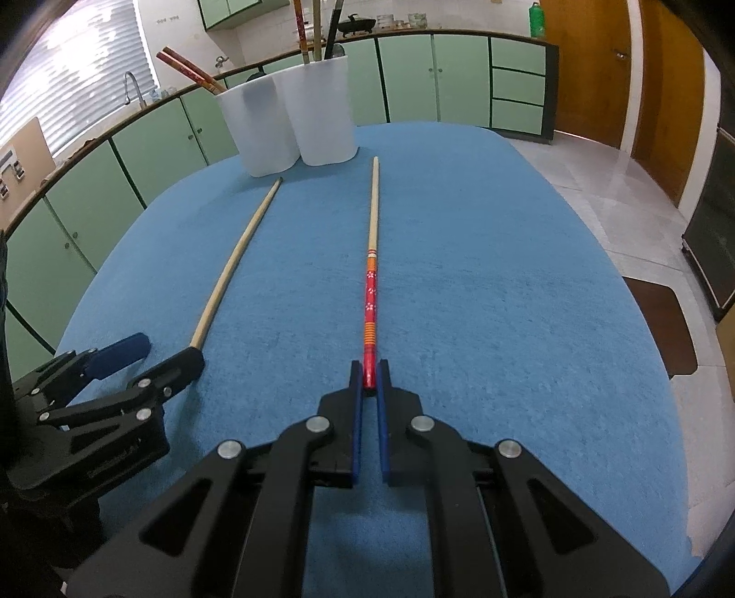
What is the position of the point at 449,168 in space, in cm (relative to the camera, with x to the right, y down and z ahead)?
(8.0, -13.1, 25.0)

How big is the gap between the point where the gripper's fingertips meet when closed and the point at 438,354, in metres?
0.034

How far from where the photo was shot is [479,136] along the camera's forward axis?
31.0cm

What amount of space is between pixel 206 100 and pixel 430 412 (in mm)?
1930

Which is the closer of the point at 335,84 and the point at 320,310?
the point at 320,310

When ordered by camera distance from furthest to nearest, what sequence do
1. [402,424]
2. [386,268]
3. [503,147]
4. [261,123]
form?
[503,147] → [261,123] → [386,268] → [402,424]

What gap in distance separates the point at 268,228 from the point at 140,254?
19.6 cm

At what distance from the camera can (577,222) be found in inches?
7.03

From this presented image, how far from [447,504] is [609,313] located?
0.155 metres

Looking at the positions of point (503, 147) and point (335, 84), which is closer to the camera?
point (335, 84)

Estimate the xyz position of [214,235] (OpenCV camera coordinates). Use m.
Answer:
(-0.148, -0.063, 0.237)

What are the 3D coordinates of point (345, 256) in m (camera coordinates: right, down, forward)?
(-0.015, -0.029, 0.185)

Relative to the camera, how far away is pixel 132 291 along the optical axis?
21.1cm

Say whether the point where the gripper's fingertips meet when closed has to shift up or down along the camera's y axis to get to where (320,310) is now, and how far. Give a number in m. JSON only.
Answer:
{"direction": "up", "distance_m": 0.031}

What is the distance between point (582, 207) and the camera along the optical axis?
0.980 meters

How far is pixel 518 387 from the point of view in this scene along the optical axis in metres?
0.112

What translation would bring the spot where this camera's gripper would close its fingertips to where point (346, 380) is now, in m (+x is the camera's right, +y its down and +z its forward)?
(-0.012, 0.001, 0.000)

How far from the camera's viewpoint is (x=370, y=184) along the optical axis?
24.4 centimetres

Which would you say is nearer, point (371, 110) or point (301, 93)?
point (301, 93)

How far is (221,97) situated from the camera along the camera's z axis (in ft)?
0.708

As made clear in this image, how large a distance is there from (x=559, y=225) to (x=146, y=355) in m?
0.327

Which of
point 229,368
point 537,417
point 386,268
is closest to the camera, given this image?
point 537,417

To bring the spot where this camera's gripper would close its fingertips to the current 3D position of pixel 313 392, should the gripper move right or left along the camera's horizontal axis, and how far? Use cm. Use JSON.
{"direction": "left", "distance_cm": 2.7}

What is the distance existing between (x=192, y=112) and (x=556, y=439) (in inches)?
74.37

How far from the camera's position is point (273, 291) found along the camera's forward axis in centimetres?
17.5

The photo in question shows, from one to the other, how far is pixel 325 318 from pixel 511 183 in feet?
0.685

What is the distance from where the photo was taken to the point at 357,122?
1797mm
